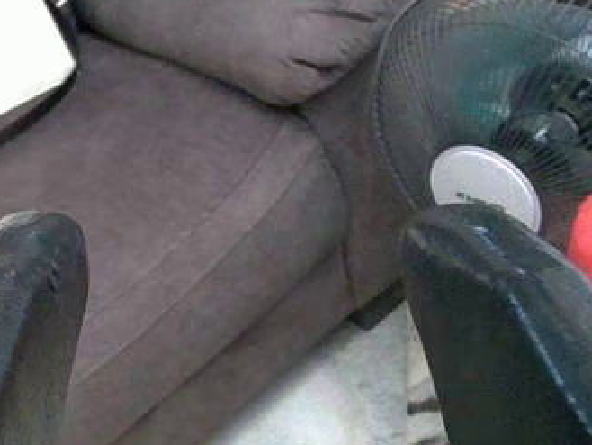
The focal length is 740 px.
- Depth to the spot at column 168, row 346, please. Use centimetres. Answer in a sentence.
- The camera is 72.2cm from the spot at column 168, row 346.
- From where the camera is, is the fan located at column 546, row 139 the more distant one compared to the spot at column 130, row 87? (yes/no)
- no
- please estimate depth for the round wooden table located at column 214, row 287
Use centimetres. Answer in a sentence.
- I don't see a round wooden table.
